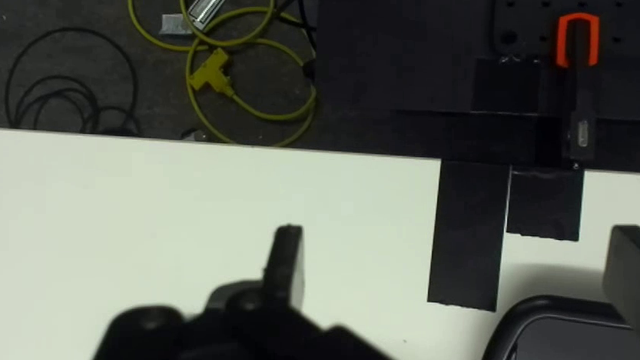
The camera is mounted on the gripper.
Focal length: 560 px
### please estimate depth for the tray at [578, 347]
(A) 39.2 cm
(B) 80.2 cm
A

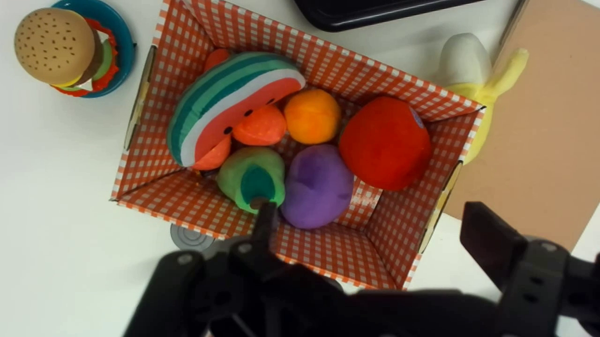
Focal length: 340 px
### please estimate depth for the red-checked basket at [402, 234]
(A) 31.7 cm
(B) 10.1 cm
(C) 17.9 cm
A

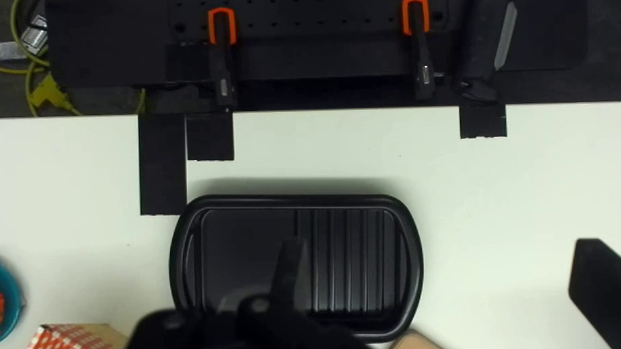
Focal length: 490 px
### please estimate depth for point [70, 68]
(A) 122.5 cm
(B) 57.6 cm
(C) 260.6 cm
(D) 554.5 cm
B

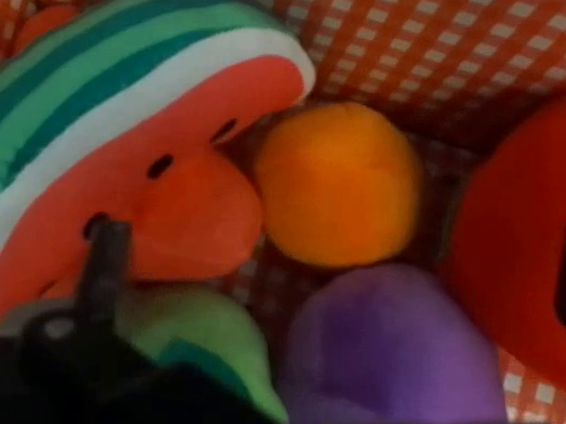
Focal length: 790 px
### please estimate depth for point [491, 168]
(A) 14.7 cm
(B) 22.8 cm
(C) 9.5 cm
B

